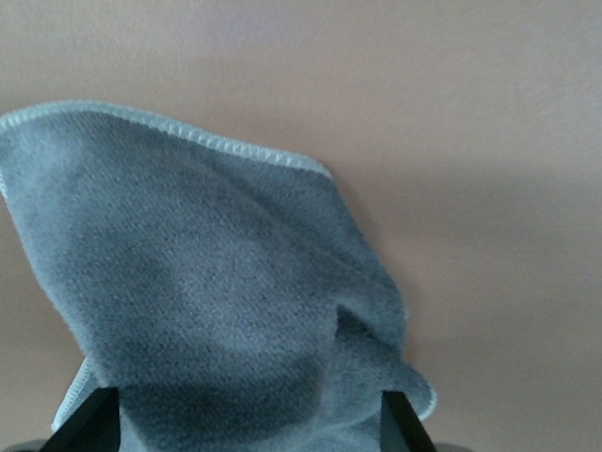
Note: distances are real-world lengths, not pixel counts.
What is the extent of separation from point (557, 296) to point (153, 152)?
0.638 ft

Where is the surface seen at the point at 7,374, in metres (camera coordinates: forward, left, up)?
(0.221, 0.151, -0.077)

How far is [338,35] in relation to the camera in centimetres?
18.1

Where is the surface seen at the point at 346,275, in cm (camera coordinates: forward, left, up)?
(18.3, -1.9, -2.0)

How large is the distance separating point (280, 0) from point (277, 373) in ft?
0.465

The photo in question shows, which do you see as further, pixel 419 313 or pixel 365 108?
pixel 419 313

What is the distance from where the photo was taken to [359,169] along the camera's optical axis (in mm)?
196

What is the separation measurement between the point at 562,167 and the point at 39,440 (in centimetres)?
29.0

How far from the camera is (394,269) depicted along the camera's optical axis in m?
0.210

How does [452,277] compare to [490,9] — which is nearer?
[490,9]

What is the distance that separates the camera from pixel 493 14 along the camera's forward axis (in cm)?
18.0

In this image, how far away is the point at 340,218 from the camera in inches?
7.71

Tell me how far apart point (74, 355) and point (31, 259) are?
0.081 metres

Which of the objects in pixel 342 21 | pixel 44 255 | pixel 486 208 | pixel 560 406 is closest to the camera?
pixel 44 255

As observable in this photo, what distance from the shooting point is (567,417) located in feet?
0.773

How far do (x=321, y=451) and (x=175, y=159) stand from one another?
0.551ft

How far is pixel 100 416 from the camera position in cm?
13.2

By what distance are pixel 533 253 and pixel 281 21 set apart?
0.151m

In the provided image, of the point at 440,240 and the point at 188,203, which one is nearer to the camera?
the point at 188,203

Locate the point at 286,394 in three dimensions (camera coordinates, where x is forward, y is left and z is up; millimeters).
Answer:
(155, 5, -59)

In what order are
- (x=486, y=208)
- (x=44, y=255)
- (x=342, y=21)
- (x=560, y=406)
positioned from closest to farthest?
(x=44, y=255), (x=342, y=21), (x=486, y=208), (x=560, y=406)

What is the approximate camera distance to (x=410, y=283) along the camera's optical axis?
212mm

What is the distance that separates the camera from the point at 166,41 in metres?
0.180
